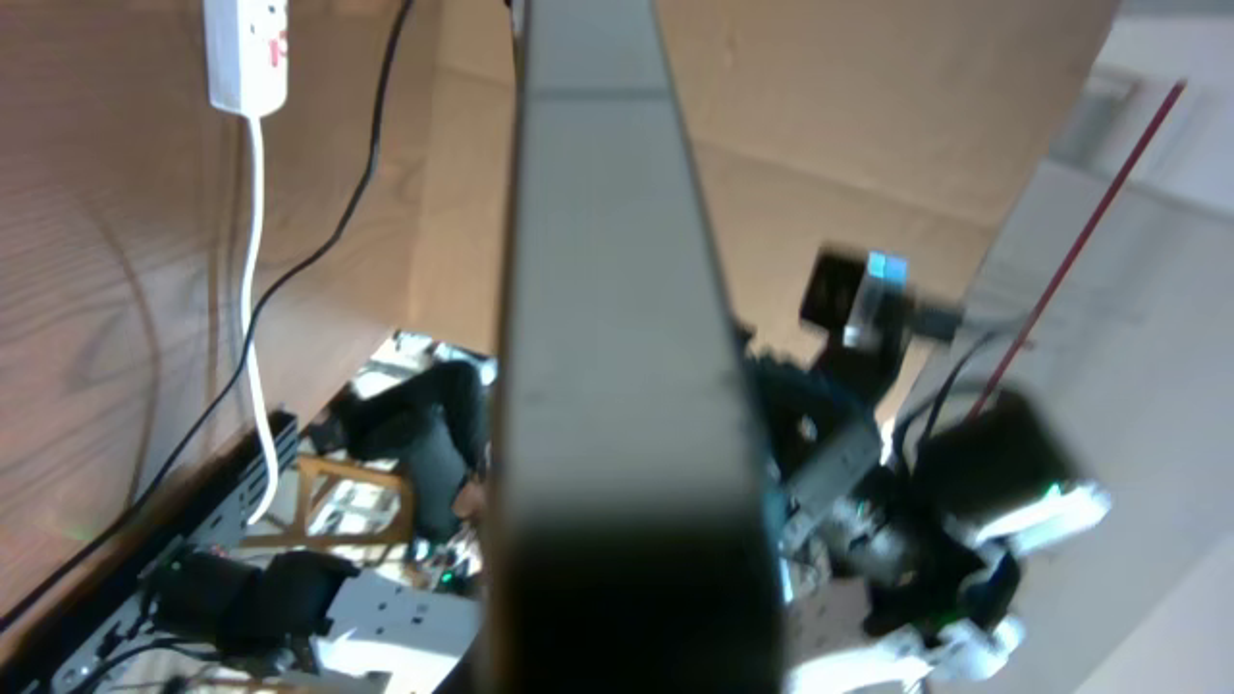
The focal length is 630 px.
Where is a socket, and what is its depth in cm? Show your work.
Position in the image: (241, 47)
Edges: (207, 58), (286, 58)
Span in the image = 286 - 207 = 79 px
Actual span ≈ 5.2 cm
Distance = focal length * actual span / span in the image = 630 * 5.2 / 79 = 41.5 cm
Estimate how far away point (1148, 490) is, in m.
2.483
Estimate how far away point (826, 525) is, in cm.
30.0
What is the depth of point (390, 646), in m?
0.458
